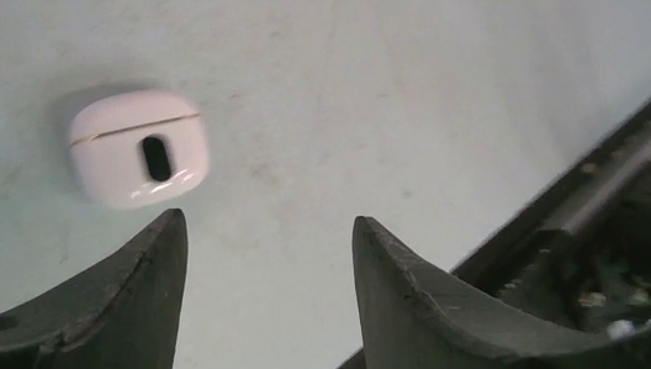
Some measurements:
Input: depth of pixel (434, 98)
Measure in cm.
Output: ~34 cm
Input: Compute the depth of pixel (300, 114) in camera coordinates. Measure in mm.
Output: ~275 mm
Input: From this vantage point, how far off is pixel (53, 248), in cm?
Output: ~20 cm
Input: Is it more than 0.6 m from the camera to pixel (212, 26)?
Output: Nope
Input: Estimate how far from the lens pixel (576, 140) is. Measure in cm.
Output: ~44 cm
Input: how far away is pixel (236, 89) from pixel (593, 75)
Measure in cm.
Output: ~35 cm
